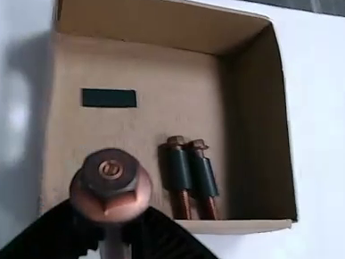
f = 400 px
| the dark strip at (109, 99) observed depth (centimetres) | 35.4 |
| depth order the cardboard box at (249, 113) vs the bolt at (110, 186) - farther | cardboard box |
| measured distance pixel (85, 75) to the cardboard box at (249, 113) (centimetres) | 15.5 |
